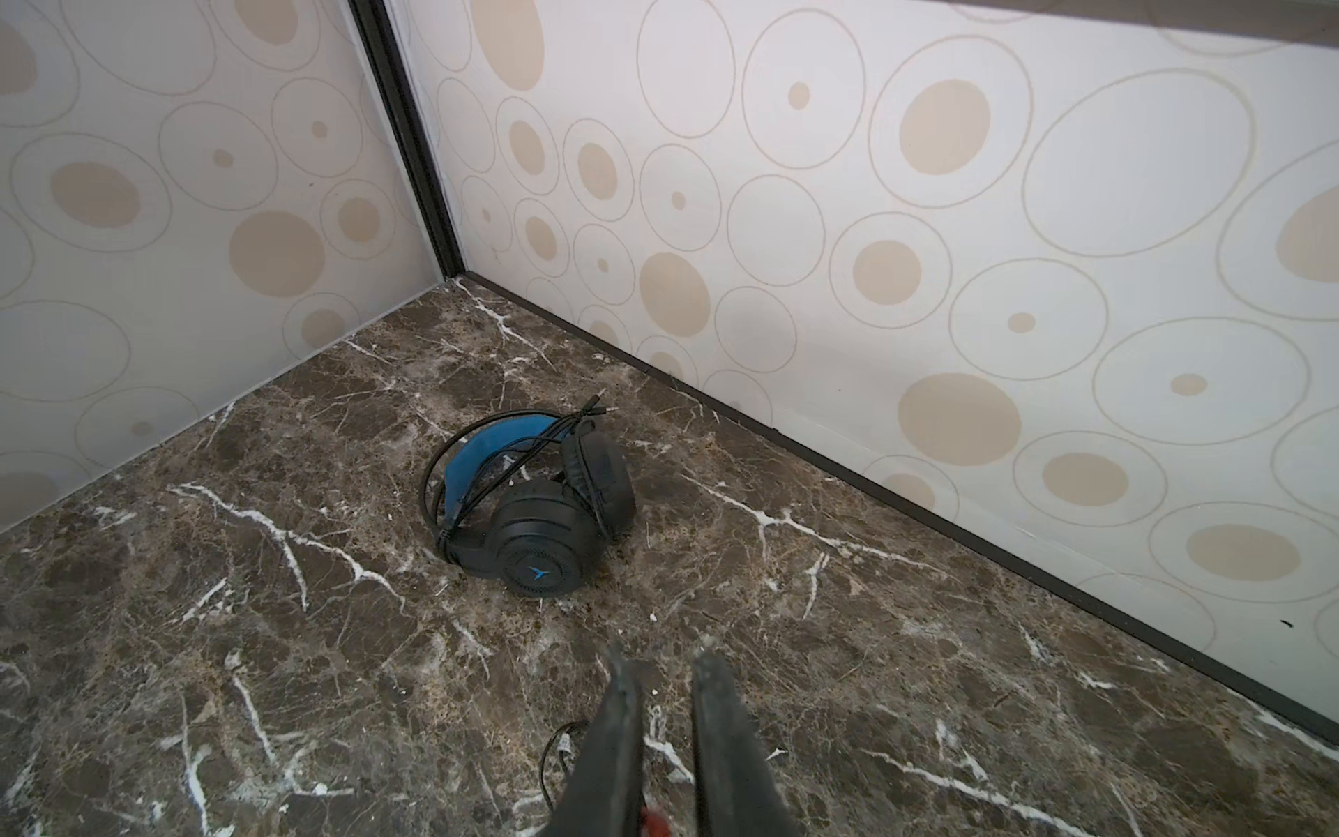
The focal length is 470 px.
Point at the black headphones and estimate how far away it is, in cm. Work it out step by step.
Position in the image: (555, 521)
Opposite edges: (435, 540), (626, 466)
Size in the image = √((626 - 435)² + (540 - 466)²) = 205 px
True size ≈ 17.3 cm
Depth = focal length · true size / size in the image = 470 · 17.3 / 205 = 39.7 cm
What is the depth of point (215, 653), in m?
0.394
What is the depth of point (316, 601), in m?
0.424
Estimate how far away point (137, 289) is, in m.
0.515
